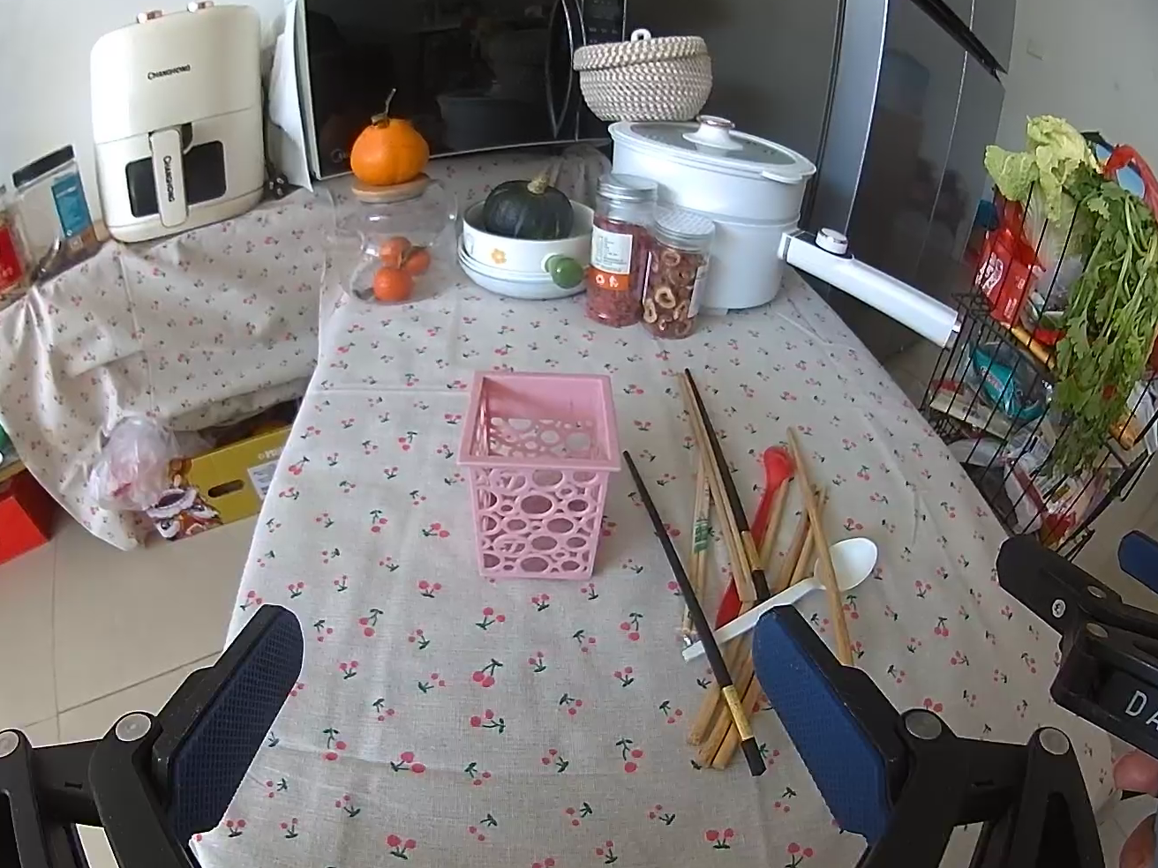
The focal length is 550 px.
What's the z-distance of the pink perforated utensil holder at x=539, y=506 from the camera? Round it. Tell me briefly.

Looking through the camera, the pink perforated utensil holder at x=539, y=506 is about 28cm away.

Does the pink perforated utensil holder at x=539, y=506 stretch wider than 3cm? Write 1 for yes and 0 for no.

1

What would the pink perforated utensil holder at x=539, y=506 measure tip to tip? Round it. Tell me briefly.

The physical length of the pink perforated utensil holder at x=539, y=506 comes to roughly 12cm.

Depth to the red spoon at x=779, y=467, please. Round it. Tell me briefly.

The distance from the camera to the red spoon at x=779, y=467 is 40cm.

